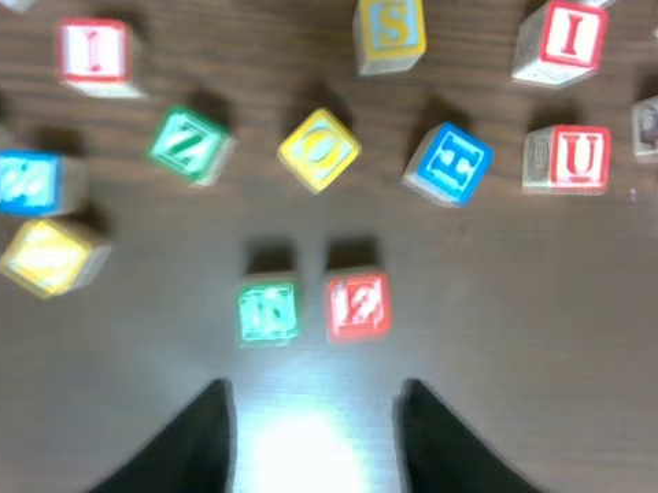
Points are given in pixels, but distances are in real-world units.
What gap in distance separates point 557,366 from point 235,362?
195 millimetres

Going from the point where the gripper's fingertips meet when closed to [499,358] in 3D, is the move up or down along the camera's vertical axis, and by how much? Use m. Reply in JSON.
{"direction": "down", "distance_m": 0.034}

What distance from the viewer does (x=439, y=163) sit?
0.226 m

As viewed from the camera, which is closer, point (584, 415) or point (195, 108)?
point (195, 108)

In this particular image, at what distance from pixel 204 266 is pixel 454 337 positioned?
15.3cm

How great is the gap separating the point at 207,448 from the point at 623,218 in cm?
27.9

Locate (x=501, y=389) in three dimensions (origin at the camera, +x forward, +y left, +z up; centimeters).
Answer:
(27.4, -10.4, -8.7)

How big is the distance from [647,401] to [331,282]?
21.8cm

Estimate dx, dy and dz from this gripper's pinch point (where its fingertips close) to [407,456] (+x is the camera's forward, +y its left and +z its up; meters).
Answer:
(-0.010, -0.020, -0.006)

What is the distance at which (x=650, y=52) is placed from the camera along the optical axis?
0.847 ft

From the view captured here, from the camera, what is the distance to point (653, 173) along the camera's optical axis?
0.266m

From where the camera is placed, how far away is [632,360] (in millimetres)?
278

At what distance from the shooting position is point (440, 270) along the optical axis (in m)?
0.263

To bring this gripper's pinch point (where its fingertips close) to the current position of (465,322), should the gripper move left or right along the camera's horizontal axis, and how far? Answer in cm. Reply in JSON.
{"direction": "right", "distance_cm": 8.6}

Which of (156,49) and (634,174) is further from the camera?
(634,174)

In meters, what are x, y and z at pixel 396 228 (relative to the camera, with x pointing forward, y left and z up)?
(0.259, -0.039, 0.011)

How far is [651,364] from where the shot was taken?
279 mm

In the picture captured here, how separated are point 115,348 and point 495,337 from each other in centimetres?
22.5

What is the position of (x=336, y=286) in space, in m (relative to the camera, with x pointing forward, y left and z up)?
(0.229, -0.004, -0.021)

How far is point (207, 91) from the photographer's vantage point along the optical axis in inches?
9.58

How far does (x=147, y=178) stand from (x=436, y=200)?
165 millimetres

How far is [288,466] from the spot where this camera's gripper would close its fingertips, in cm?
20.3

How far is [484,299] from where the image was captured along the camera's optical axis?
0.876ft

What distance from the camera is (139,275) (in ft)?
0.825
